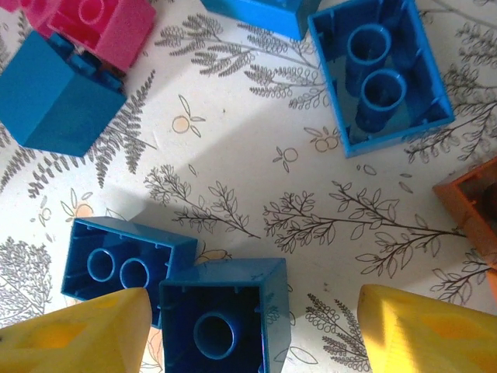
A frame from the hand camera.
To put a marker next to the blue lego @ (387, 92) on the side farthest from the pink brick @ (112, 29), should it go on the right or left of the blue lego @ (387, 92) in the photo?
right
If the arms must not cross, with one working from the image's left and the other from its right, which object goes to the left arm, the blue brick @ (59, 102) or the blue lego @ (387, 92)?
the blue brick
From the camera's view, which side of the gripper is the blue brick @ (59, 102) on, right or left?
left
